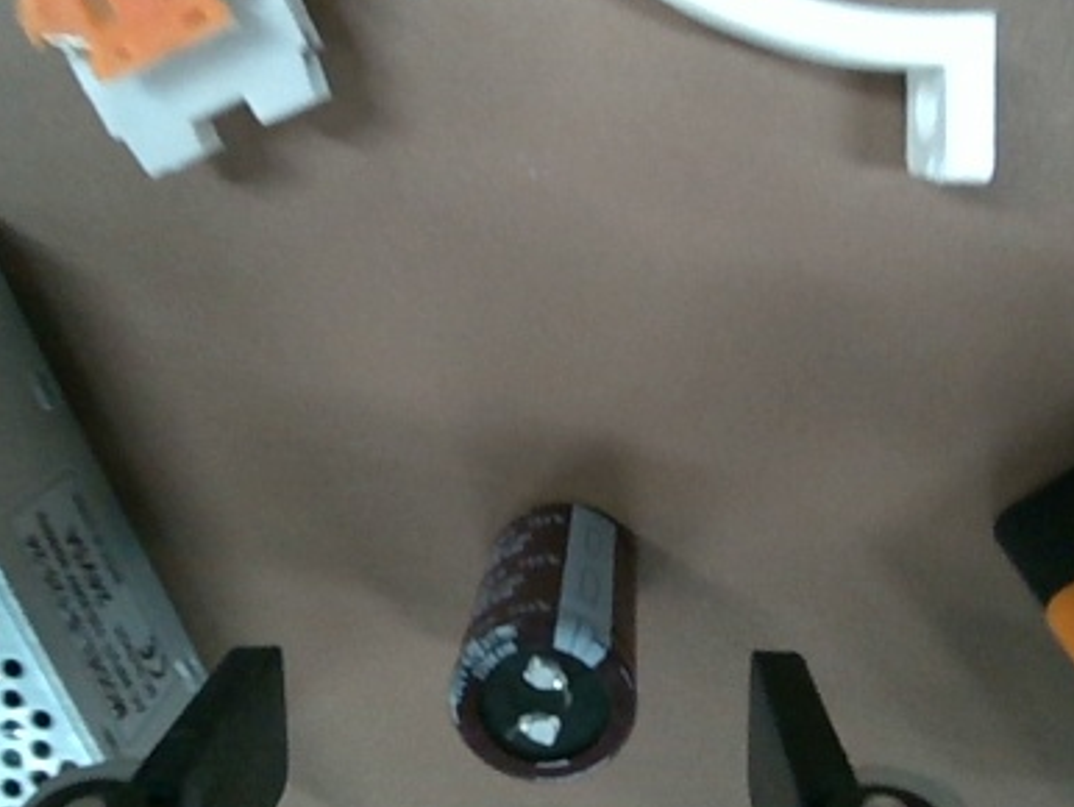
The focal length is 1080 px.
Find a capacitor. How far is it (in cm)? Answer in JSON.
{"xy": [546, 669], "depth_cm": 16.3}
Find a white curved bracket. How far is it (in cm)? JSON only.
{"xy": [941, 51], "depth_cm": 15.9}
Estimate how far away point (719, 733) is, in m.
0.219
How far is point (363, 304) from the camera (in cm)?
19.9
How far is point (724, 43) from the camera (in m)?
0.184
